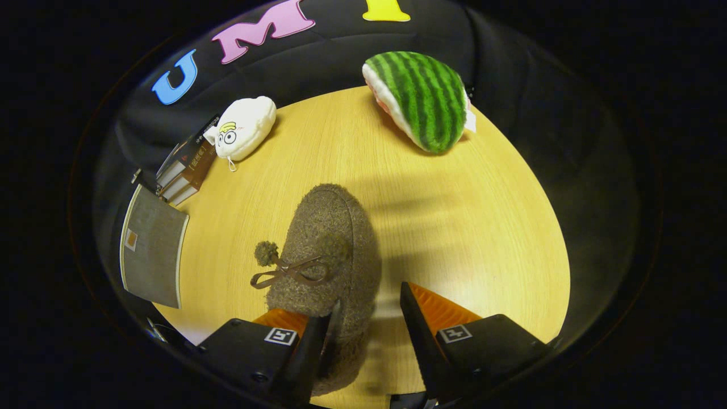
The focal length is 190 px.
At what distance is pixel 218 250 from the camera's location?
23.6 cm

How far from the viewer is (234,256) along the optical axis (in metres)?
0.224

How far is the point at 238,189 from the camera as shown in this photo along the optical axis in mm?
294

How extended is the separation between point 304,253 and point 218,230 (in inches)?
10.24

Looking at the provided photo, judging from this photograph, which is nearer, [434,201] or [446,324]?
[446,324]

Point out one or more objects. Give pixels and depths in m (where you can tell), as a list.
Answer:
- fuzzy brown slipper (333, 249): 0.128 m
- tabletop (455, 227): 0.181 m
- grey box (151, 247)

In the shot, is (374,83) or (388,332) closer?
(388,332)

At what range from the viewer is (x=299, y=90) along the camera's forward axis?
19.69 inches

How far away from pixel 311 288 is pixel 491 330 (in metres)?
0.108

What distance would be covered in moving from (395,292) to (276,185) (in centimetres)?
24.7

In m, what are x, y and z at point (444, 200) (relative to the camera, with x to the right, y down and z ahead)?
(0.086, -0.014, 0.199)

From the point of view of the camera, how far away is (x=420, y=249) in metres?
0.178

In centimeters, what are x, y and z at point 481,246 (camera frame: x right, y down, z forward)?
(11.6, 4.0, 16.4)

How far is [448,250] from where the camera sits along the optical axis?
170 mm

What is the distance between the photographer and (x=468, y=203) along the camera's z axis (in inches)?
7.49

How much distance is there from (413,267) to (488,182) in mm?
152

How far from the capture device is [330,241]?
132mm

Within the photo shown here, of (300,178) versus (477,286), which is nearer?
(477,286)
